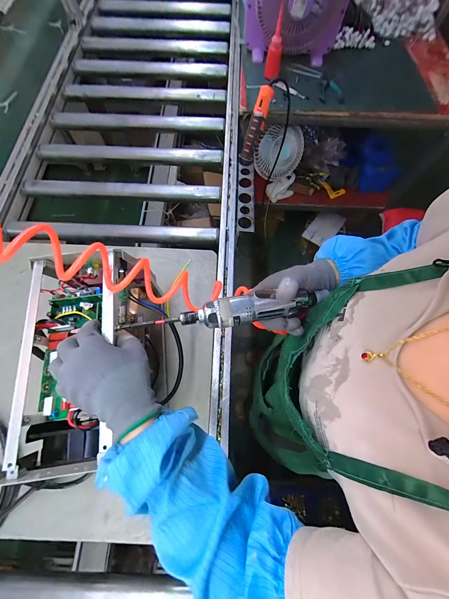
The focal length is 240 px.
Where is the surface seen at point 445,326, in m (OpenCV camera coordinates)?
(0.167, 0.020, 0.181)

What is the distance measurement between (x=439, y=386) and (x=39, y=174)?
1.11 metres

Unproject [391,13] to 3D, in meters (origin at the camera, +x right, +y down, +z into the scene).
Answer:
(0.610, -1.043, 0.877)

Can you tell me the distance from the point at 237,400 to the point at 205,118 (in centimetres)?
117.5

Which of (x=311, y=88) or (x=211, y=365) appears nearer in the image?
(x=211, y=365)

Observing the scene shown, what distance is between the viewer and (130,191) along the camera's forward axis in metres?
0.74

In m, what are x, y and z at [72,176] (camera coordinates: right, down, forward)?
(-0.704, -0.571, 1.112)

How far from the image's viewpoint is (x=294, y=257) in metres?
1.63

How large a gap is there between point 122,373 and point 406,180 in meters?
1.39

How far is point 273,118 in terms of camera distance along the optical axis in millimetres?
831

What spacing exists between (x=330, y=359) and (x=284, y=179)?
1.08 meters

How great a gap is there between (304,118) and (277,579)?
3.528 ft

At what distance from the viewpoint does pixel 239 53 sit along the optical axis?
952 millimetres

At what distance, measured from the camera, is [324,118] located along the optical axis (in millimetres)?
813

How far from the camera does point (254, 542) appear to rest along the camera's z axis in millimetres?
195

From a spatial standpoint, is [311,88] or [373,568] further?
[311,88]

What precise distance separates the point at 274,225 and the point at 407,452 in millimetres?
1370

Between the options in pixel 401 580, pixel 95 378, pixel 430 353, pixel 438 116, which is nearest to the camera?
pixel 401 580

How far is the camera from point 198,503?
0.21 m

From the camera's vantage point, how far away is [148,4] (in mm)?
1254

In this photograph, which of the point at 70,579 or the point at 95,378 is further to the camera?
the point at 70,579

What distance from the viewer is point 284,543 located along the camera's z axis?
0.20m

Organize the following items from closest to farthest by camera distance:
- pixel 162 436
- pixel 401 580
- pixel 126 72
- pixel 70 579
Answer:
pixel 401 580 < pixel 162 436 < pixel 70 579 < pixel 126 72
